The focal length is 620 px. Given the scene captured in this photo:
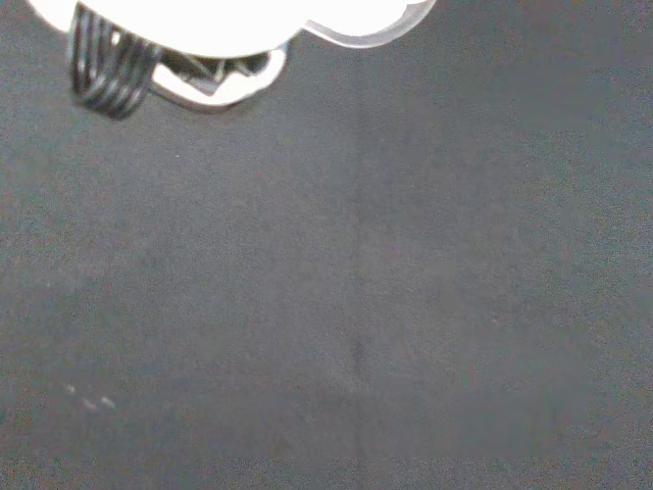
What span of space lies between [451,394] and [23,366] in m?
0.172

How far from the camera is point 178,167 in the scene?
29.6 cm

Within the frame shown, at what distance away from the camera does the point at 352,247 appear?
0.982 ft

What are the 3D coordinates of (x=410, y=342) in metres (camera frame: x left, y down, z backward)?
(-0.037, 0.044, -0.281)

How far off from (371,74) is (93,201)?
17.7 cm

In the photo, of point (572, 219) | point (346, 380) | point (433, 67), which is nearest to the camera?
point (346, 380)

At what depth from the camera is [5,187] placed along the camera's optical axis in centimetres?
26.8

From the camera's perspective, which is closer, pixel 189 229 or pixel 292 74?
pixel 189 229

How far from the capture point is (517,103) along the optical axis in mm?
387

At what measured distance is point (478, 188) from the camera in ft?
1.121

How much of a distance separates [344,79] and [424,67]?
0.057 meters

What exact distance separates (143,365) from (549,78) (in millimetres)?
314

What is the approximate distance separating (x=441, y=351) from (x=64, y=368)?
6.19 inches

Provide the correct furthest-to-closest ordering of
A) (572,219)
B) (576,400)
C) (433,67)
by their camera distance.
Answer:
(433,67) > (572,219) > (576,400)

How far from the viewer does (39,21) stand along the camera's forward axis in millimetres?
319

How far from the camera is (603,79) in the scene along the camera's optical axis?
42.5cm

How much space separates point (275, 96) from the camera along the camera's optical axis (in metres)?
0.337

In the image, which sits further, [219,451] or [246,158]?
[246,158]

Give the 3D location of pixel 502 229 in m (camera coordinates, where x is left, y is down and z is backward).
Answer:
(-0.092, -0.009, -0.331)

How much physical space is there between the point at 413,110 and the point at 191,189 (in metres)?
0.142

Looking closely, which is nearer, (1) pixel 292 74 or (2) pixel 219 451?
(2) pixel 219 451

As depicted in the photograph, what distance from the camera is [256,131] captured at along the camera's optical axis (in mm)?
321

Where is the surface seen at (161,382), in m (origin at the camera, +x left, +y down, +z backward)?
(0.065, 0.053, -0.243)
